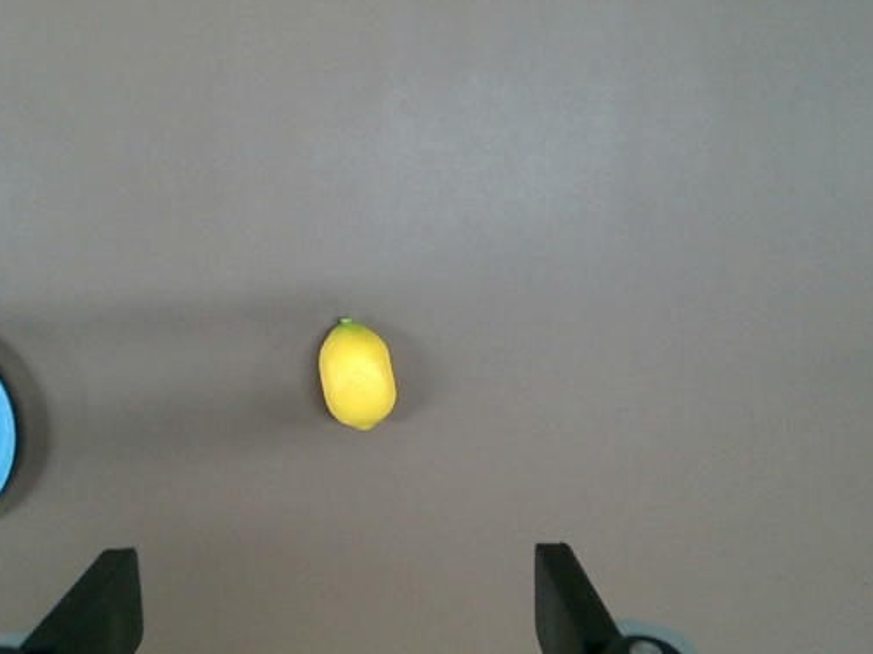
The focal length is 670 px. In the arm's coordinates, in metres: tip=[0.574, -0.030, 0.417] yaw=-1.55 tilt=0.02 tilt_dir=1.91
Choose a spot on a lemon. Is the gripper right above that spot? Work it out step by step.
Lemon: at (354, 359)
Where the gripper would land: (373, 321)
Offset right in the picture ≈ -0.013 m
Offset up in the picture ≈ -0.024 m
Picture right, in the arm's axes = (cos(yaw), sin(yaw)) = (cos(-1.55), sin(-1.55)) = (0.021, -1.000)
Picture up, in the arm's axes = (-sin(yaw), cos(yaw)) = (1.000, 0.021)
Move = offset right × picture right + offset up × picture up = -0.013 × (0.021, -1.000) + (-0.024) × (1.000, 0.021) = (-0.024, 0.012) m
New position = tip + move = (0.574, -0.030) + (-0.024, 0.012) = (0.550, -0.018) m
Distance to move = √((-0.024)² + 0.012²) = 0.027 m
Lined up (within 0.02 m)? 0.027 ≥ 0.02, so no
